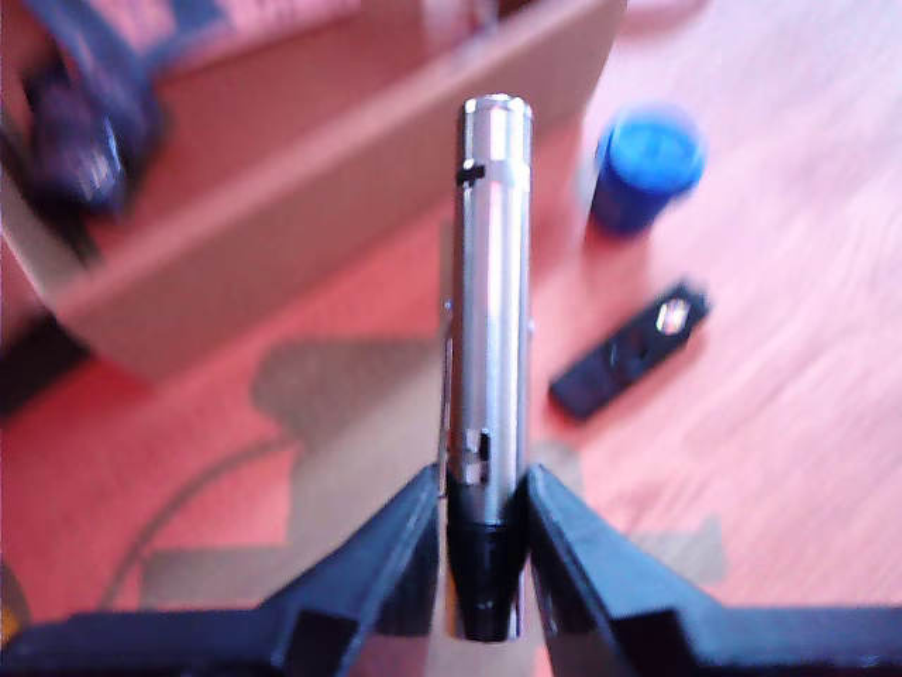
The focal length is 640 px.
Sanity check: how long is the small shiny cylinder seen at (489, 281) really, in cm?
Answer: About 10.7 cm, I think.
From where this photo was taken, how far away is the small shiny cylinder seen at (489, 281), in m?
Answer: 0.128 m.
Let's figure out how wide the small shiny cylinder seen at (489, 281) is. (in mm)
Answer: Probably around 16 mm.
